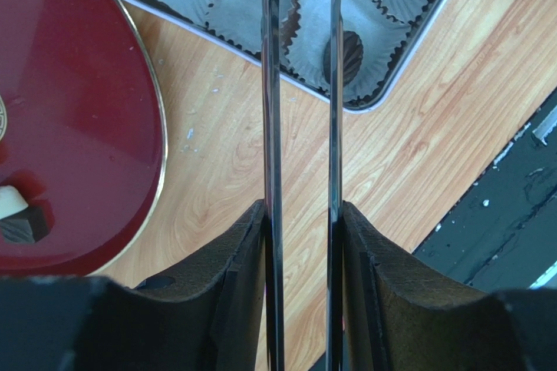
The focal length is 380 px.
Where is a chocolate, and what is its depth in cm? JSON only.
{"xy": [24, 227], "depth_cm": 28.4}
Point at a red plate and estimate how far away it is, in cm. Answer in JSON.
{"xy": [63, 119], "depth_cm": 26.8}
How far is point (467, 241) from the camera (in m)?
0.329
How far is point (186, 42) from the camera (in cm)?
25.4
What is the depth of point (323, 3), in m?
0.222
